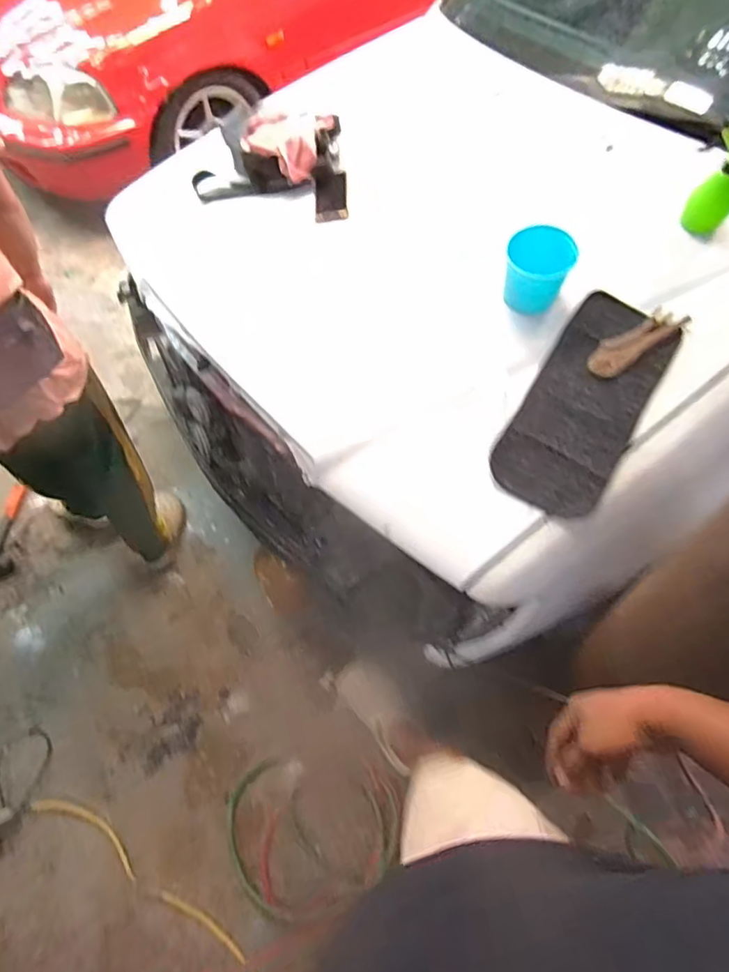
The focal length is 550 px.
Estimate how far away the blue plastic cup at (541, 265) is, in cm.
100.0
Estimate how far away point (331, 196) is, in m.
1.248
